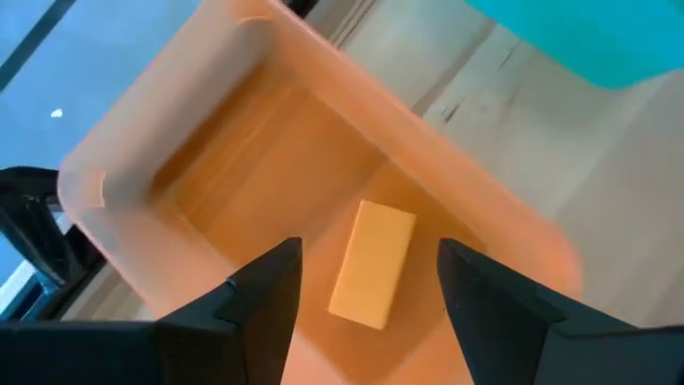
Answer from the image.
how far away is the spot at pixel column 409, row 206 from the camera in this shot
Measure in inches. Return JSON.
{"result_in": 7.7}
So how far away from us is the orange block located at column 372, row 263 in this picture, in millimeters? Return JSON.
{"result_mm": 178}
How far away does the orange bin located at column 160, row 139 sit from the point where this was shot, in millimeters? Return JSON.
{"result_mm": 186}
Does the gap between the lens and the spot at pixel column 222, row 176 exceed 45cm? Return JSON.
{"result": false}
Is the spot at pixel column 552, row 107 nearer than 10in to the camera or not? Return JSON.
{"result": true}
